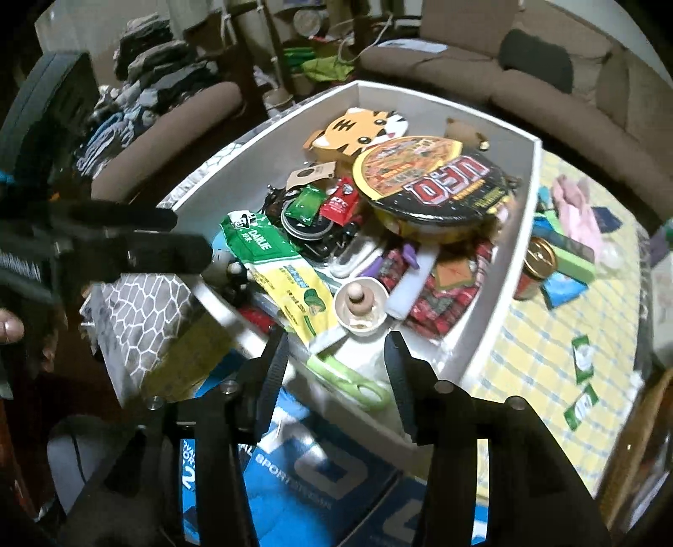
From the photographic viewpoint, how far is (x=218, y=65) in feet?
2.525

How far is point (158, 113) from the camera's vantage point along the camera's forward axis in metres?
0.717

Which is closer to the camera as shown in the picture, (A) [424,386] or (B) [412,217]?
(A) [424,386]

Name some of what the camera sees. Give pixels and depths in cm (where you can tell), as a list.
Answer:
- tiger-face box (353,131): 33.9 cm
- white box (501,295): 15.2 cm
- pink cloth (576,211)
- wooden peg (360,305): 21.1 cm
- UFO noodle bowl (433,185): 22.5 cm
- can (536,265): 20.3 cm

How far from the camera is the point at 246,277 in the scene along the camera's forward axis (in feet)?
0.845

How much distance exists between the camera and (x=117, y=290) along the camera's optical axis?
339mm

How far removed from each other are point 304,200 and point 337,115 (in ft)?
0.665

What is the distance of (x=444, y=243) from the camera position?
260 mm

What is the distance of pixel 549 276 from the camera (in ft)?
0.648

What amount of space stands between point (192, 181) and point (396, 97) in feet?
1.358

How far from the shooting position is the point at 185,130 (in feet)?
2.433

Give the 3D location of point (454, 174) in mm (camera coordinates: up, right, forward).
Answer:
(99, 122, 232)

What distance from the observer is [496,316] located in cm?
14.6

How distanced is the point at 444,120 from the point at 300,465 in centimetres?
44.5

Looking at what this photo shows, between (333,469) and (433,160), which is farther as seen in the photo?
(433,160)

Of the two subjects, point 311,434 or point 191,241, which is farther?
point 311,434

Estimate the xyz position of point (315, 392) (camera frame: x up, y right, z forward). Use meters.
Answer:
(-0.070, -0.011, 0.139)

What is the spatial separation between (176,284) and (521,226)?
0.419 m
